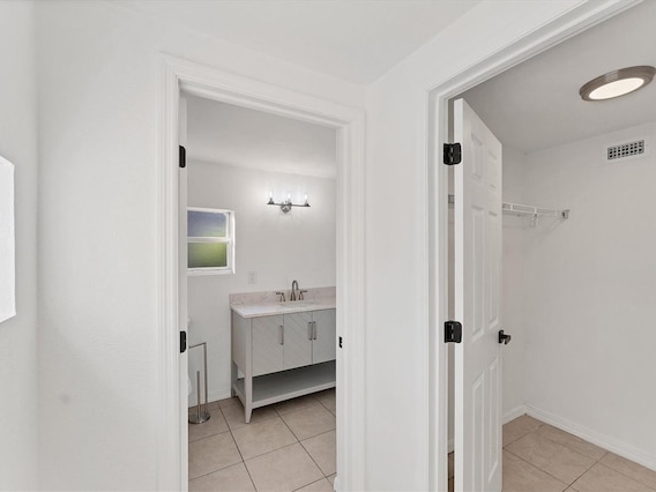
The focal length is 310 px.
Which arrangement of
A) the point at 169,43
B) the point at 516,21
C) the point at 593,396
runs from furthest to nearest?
1. the point at 593,396
2. the point at 169,43
3. the point at 516,21

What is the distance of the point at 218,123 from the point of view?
2232 mm

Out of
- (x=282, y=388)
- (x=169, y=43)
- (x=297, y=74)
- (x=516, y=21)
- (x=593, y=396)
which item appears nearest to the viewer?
(x=516, y=21)

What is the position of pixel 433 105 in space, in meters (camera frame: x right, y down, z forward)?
(0.46, -0.60, 1.32)

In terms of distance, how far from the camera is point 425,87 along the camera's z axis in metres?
1.30

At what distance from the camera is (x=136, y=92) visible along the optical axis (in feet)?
3.73

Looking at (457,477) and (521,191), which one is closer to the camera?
(457,477)

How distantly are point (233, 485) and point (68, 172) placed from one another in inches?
77.5

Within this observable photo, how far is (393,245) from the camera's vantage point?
1.48 meters

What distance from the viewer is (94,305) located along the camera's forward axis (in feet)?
3.51

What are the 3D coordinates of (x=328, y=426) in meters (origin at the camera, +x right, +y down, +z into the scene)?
(0.01, 1.51, 2.59)

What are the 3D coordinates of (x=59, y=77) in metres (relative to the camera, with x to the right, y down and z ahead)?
(-0.87, -0.54, 1.04)

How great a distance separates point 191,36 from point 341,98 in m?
0.70

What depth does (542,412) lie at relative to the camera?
2.54 m

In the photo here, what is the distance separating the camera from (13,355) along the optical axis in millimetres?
808

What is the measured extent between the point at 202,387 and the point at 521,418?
114 inches

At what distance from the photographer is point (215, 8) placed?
1.13 meters

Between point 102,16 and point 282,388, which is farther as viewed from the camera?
point 282,388

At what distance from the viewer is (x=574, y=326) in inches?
92.7

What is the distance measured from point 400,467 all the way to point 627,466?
1820 millimetres

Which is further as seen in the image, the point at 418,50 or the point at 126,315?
the point at 418,50

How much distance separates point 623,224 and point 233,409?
11.5 ft

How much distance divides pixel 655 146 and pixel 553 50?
1361mm
